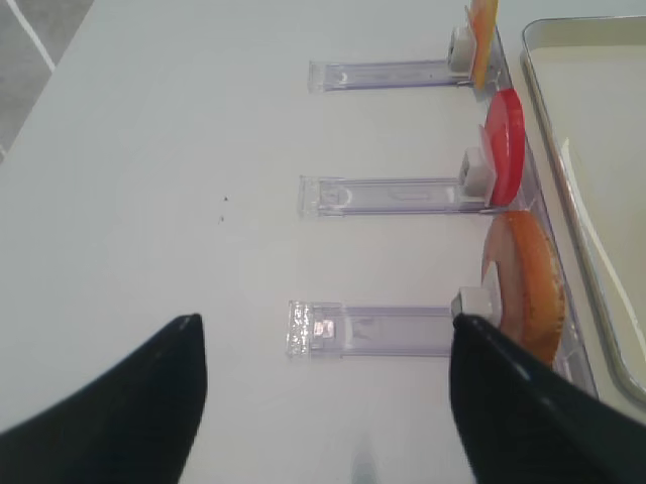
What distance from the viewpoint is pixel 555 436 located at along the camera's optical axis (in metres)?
0.07

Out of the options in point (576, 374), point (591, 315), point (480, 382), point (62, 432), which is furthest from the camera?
point (591, 315)

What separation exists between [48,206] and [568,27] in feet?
1.65

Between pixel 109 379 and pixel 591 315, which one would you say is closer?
pixel 109 379

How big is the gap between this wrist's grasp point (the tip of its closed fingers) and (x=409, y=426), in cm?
20.4

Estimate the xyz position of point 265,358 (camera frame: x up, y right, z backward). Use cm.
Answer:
(-9.1, -3.8, -32.5)

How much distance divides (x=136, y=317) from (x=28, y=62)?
348 mm

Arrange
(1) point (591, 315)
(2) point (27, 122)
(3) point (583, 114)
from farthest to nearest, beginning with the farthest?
(2) point (27, 122) > (3) point (583, 114) > (1) point (591, 315)

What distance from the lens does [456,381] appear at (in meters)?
0.11

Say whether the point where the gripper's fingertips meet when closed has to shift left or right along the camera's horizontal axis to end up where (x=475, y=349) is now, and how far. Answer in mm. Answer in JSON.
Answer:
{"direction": "right", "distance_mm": 30}

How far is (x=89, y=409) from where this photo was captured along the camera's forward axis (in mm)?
77

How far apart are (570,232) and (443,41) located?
0.25 meters

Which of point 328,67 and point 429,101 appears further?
point 328,67

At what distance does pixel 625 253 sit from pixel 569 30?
0.25m

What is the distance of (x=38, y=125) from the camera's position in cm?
48.6

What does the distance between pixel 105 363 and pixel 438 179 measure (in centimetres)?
28.0

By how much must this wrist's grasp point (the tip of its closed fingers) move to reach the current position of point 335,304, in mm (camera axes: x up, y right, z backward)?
(-31, 7, -223)

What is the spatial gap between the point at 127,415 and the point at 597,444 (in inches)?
2.69

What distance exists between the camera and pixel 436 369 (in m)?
0.31

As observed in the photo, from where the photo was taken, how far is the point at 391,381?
311 mm

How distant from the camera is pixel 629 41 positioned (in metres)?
0.48

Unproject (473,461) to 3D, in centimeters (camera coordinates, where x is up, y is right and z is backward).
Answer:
(-5.1, 3.1, -10.5)

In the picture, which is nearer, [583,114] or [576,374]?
[576,374]

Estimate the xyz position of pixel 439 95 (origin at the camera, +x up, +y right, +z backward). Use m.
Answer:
(0.116, 0.107, -0.462)

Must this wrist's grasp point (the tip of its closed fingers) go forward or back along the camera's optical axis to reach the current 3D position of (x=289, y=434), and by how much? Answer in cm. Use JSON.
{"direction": "forward", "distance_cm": 17.6}

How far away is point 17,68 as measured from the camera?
1.696 feet

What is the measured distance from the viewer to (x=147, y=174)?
0.43m
